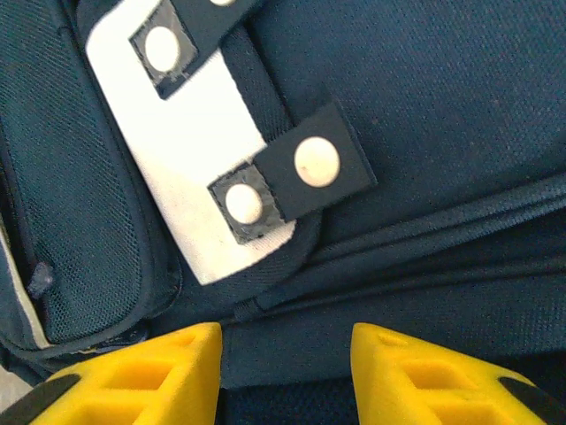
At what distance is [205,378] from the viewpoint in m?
0.077

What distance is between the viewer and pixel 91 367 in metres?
0.067

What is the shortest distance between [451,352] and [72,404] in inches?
2.83

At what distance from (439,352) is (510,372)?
0.50 inches

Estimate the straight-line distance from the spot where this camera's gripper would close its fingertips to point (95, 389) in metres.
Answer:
0.048

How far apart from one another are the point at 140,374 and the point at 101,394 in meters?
0.014

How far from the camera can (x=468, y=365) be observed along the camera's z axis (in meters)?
0.068

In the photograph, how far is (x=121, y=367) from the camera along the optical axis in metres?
0.069

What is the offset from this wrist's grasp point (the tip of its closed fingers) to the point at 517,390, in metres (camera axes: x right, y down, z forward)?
(0.040, -0.004, -0.034)

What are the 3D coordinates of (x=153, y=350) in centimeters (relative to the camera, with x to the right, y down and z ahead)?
(-2.9, 3.0, 7.4)

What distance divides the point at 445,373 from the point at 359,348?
21mm

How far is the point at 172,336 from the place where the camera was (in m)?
0.081

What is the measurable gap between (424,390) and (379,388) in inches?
0.44

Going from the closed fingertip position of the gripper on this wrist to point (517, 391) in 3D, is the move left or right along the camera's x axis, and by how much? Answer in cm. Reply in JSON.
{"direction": "right", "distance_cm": 4.0}

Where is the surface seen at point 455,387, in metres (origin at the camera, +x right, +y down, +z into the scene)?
(0.033, 0.035, 0.067)

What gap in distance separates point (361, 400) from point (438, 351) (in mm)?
24

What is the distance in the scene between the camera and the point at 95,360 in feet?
0.228

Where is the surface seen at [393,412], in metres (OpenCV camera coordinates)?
(0.019, 0.036, 0.061)

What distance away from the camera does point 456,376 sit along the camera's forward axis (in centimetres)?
6.7

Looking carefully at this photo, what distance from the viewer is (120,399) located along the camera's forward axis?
0.190 ft

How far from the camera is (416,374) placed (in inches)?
2.82
